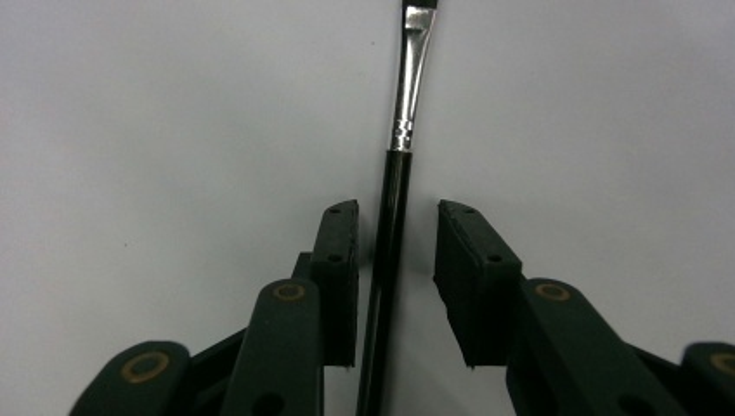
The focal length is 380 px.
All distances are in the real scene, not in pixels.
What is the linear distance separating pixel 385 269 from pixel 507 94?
62 mm

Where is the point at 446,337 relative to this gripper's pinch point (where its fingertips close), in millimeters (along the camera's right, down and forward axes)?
(15, 32, 1)

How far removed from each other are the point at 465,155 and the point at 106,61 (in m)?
0.109

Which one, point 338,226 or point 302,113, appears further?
point 302,113

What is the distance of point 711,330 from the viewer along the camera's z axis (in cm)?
11.2

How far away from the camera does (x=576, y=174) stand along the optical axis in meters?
0.110

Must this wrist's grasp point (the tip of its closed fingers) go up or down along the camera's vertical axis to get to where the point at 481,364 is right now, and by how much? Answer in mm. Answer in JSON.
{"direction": "down", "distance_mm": 25}

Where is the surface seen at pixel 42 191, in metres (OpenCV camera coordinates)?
(-0.097, -0.005, 0.112)

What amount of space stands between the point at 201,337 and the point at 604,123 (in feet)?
0.444

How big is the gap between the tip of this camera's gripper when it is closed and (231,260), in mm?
50

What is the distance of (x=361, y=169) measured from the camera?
0.111m

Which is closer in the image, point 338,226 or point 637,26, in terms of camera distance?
point 338,226

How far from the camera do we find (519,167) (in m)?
0.110

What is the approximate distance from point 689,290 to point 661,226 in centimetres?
2.1

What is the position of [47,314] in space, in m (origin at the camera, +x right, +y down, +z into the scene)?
(-0.097, 0.033, 0.114)

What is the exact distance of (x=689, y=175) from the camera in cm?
10.9

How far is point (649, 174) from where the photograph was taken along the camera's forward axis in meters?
0.110

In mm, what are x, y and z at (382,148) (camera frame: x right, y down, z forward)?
(5, -17, 110)

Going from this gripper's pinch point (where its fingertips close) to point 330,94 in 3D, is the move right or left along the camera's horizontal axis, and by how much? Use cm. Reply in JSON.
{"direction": "left", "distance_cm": 1.9}

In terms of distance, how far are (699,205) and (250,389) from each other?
13.1cm

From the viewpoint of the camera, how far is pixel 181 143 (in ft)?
0.364

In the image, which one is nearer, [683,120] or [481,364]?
[481,364]

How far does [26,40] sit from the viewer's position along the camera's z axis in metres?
0.110

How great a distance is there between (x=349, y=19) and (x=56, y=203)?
0.338ft

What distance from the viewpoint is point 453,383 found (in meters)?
0.114
